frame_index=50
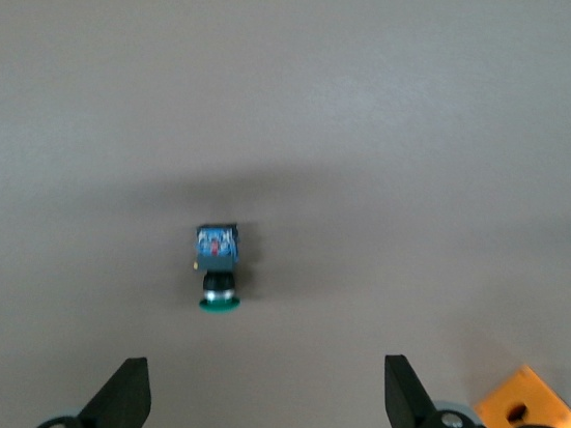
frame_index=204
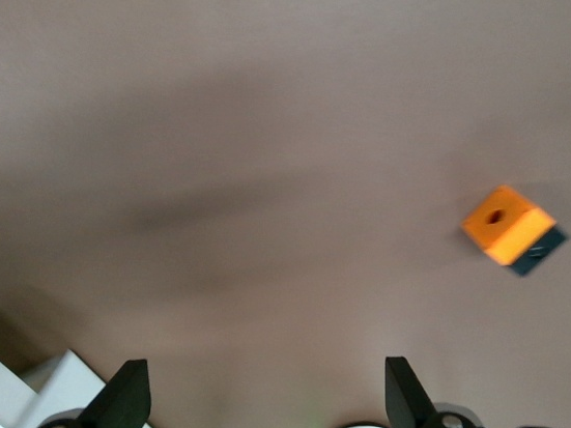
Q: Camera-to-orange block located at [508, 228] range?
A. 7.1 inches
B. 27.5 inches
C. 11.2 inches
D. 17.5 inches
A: D.
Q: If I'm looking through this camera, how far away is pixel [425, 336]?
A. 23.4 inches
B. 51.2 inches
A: A.
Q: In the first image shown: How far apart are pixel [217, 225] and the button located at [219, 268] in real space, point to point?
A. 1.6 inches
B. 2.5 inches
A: A.
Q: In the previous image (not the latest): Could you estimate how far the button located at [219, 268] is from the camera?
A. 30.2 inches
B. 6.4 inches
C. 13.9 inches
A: C.
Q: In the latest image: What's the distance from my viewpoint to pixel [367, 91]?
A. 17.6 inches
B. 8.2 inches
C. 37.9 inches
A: A.
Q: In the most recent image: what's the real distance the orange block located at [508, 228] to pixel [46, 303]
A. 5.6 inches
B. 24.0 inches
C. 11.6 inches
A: B.
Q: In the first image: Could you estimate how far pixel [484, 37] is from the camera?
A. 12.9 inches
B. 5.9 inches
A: A.
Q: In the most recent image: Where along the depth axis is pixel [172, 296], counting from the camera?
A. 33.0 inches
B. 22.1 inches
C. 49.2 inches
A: B.
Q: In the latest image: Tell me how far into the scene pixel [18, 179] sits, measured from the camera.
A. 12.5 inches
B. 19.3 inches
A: B.
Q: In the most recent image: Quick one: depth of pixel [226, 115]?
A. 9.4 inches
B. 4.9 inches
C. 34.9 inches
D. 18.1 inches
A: D.
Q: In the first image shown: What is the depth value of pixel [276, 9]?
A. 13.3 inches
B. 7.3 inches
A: A.
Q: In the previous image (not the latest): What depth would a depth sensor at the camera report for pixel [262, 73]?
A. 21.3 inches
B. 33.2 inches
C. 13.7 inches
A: C.
